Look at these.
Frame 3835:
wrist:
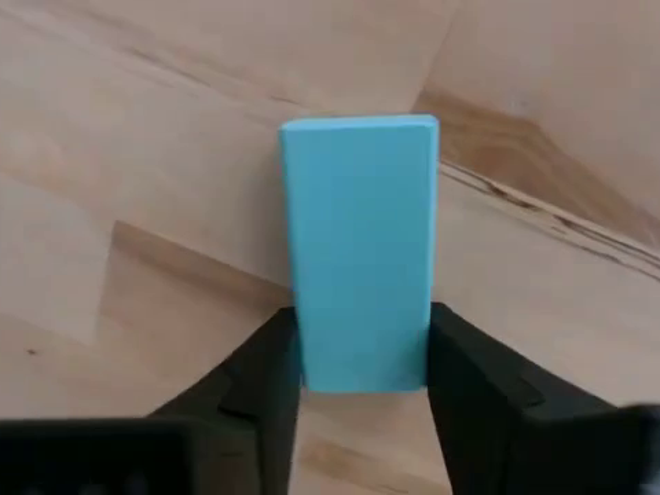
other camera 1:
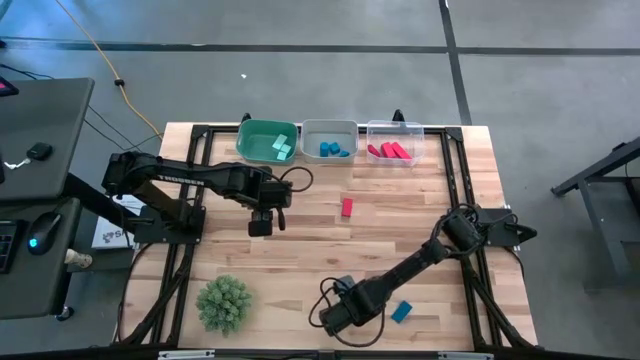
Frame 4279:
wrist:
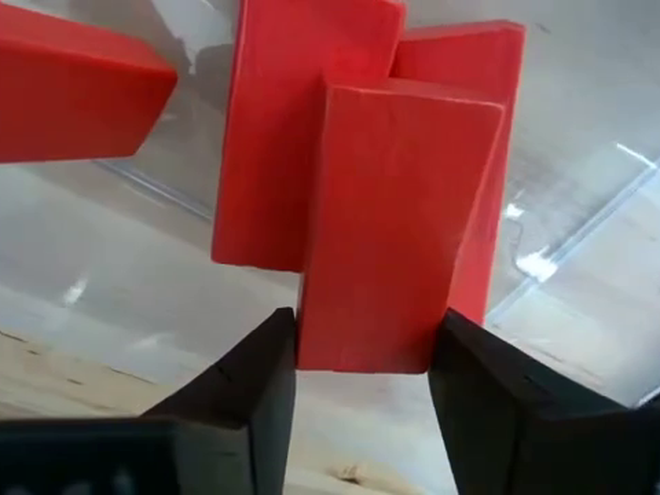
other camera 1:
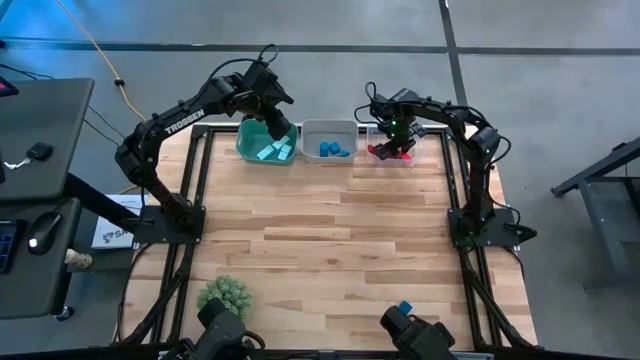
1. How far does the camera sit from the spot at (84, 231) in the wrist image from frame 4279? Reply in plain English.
Depth: 0.137 meters.
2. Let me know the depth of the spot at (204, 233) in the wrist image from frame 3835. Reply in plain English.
0.102 meters from the camera.
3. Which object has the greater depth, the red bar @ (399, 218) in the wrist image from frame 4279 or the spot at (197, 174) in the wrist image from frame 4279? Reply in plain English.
Probably the spot at (197, 174) in the wrist image from frame 4279.
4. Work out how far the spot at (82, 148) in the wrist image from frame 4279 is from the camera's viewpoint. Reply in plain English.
The camera is 0.094 meters from the spot at (82, 148) in the wrist image from frame 4279.
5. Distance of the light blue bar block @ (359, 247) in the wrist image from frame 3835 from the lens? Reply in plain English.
0.088 meters, roughly.
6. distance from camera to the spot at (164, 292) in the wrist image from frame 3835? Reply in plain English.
Roughly 0.110 meters.
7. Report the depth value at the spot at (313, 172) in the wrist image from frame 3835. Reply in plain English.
0.082 meters from the camera.
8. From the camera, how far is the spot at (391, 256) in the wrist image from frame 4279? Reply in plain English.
Close to 0.084 meters.
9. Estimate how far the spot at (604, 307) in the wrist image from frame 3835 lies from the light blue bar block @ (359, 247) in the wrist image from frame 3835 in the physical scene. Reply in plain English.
My estimate is 0.057 meters.
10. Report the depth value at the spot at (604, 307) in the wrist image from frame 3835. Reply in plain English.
Around 0.099 meters.
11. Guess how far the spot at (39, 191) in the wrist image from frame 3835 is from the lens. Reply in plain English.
Roughly 0.102 meters.
